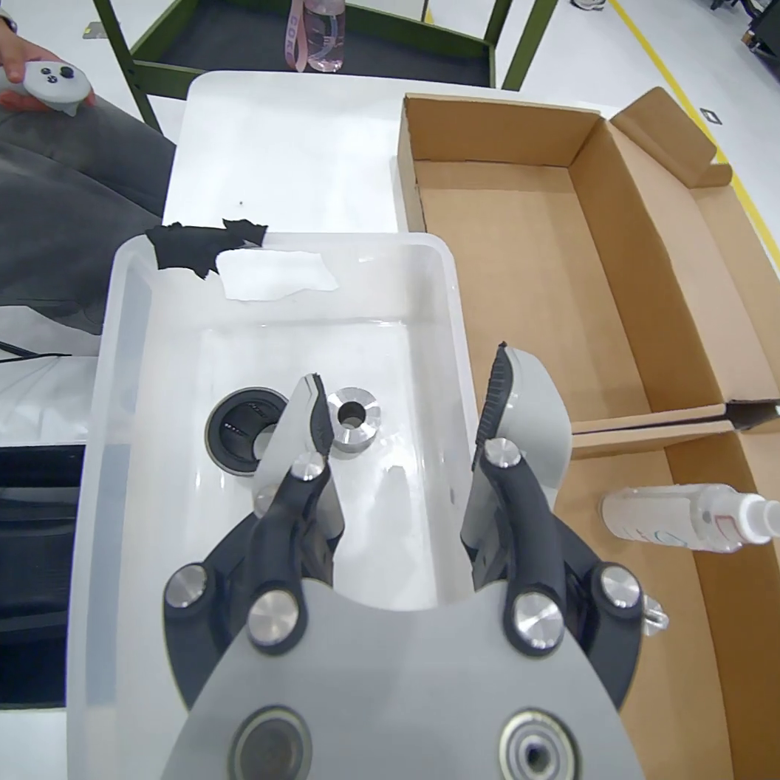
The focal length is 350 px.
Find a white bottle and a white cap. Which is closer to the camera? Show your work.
White bottle: at (717, 518), depth: about 18.8 cm
White cap: at (770, 518), depth: about 16.6 cm
Comparison: 16.6 < 18.8
Closer: white cap
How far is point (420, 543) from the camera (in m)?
0.26
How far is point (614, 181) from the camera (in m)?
0.35
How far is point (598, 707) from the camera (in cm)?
4.7
